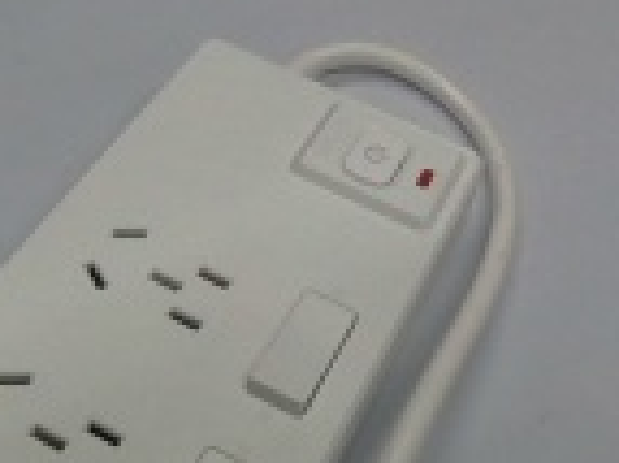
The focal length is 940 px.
camera range to the white power strip at (114, 430): 7.5 inches
the spot at (67, 443) z distance from camera: 7.4 inches
greater camera distance (the spot at (266, 382), the spot at (595, 344)): the spot at (595, 344)
the white power strip at (114, 430) → the spot at (67, 443) length: 0.4 inches
the spot at (404, 296) depth estimate: 8.5 inches
Distance (the spot at (374, 352), the spot at (266, 382)): 1.0 inches
